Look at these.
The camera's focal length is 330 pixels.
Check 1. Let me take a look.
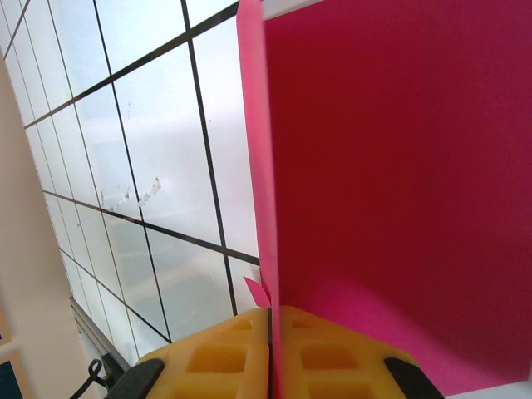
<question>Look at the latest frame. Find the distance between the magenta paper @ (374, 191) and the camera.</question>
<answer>9.1 cm</answer>
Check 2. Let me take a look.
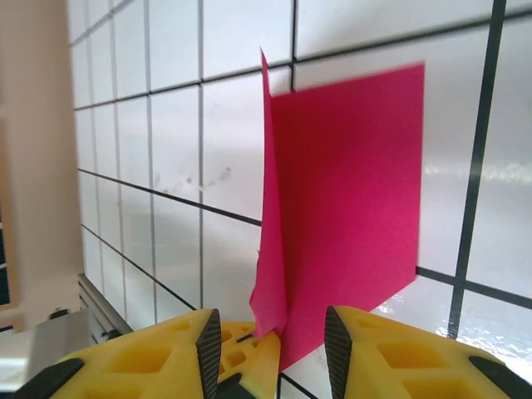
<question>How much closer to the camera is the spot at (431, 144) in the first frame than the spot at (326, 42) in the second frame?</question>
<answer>9.1 cm</answer>
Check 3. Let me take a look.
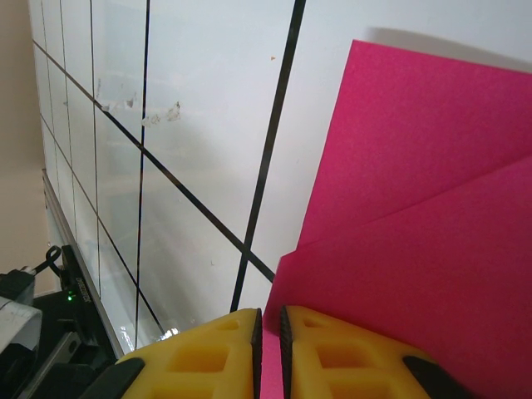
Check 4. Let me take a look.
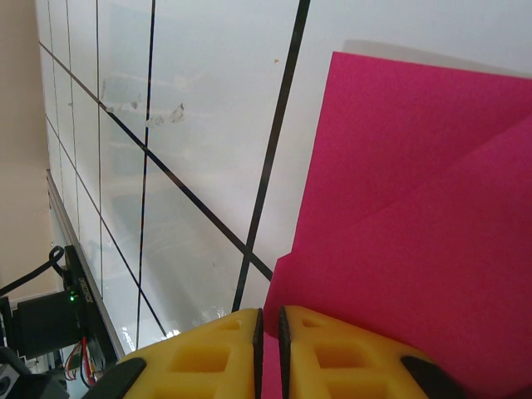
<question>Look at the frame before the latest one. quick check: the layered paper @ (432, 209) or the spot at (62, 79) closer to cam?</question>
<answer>the layered paper @ (432, 209)</answer>
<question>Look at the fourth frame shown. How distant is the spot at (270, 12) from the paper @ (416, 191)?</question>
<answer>6.5 cm</answer>
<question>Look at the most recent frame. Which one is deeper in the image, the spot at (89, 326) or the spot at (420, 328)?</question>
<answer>the spot at (89, 326)</answer>
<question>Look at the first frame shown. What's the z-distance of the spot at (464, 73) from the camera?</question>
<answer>7.2 cm</answer>
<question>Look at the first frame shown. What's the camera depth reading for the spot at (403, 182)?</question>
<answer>8.6 cm</answer>
